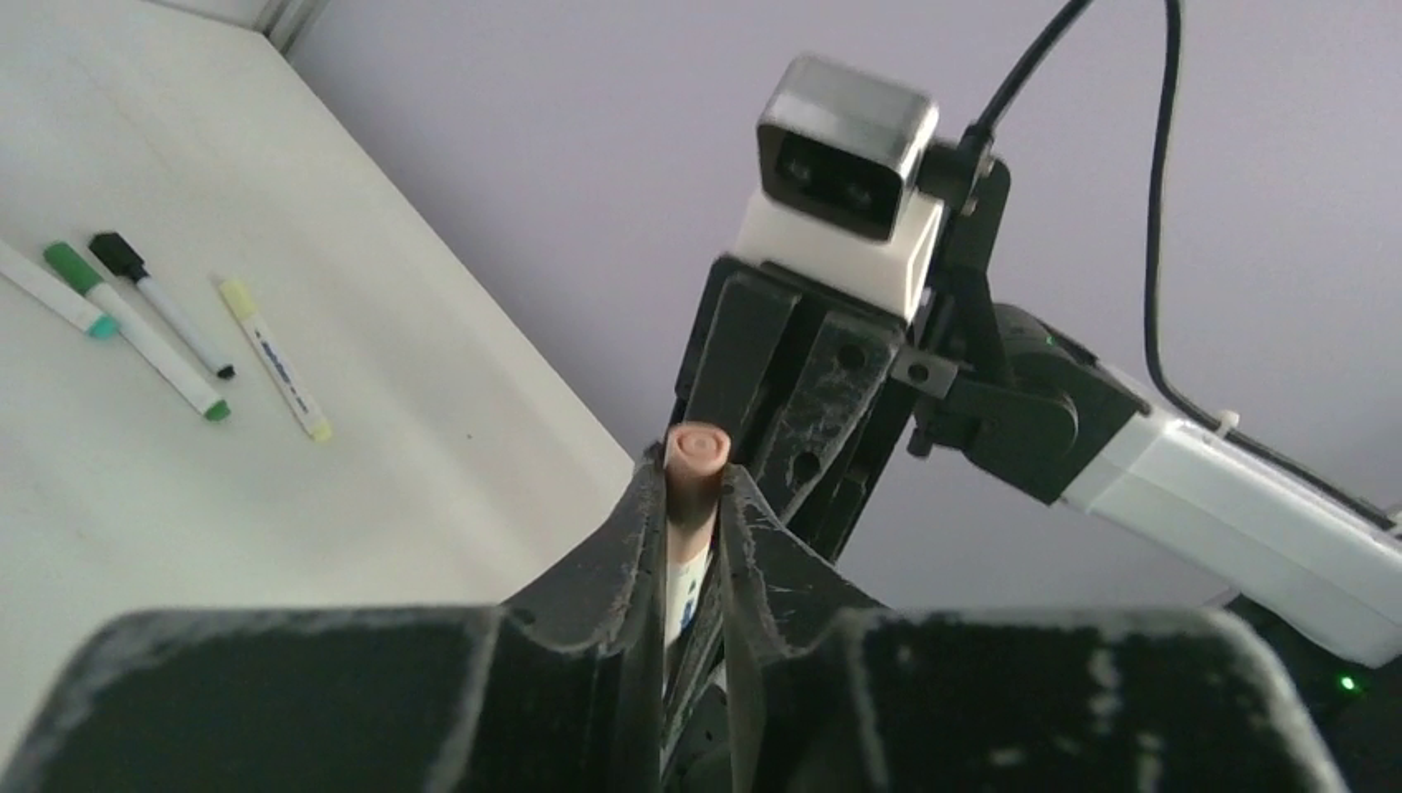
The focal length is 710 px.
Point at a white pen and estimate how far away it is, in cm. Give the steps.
Location: (75, 271)
Opposite edges: (51, 246), (224, 417)
Span in pixels = sqrt((224 - 51)^2 + (417 - 246)^2) = 243 px
True span: about 12.1 cm
Depth = focal length * true span / span in pixels = 710 * 12.1 / 243 = 35.4 cm
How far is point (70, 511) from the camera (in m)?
0.304
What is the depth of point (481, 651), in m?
0.036
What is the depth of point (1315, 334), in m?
0.579
